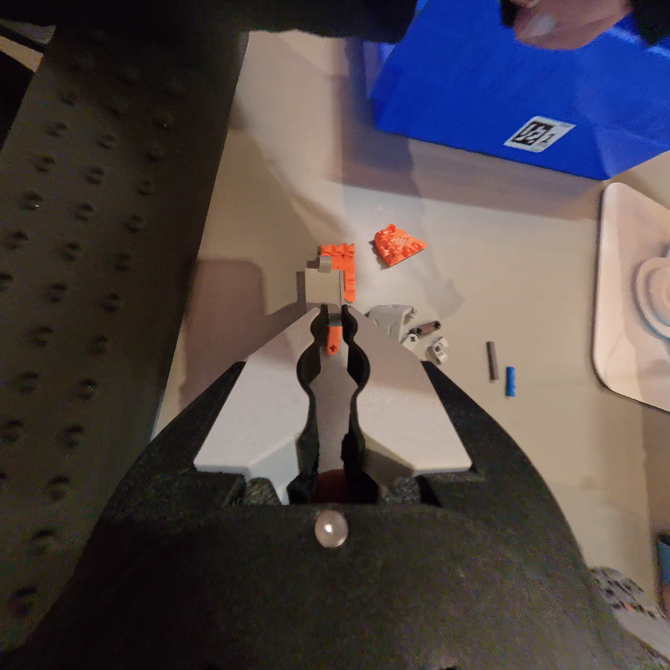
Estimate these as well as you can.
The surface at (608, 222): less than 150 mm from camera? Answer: nope
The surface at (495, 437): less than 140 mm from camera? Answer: yep
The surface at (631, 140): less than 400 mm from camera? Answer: yep
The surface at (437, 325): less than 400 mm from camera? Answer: yep
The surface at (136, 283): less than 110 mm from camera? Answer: nope
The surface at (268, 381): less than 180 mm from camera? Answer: yep
